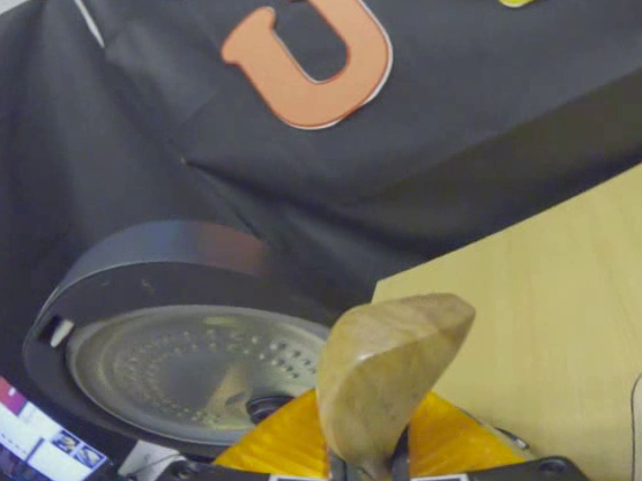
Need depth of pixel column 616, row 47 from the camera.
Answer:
about 0.353m
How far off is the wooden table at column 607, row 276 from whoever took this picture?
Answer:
about 0.382m
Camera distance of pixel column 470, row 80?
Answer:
about 0.503m
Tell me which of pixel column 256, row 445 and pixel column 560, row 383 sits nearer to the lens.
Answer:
pixel column 256, row 445
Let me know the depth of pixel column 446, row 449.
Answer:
about 0.080m
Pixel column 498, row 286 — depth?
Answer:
about 0.541m
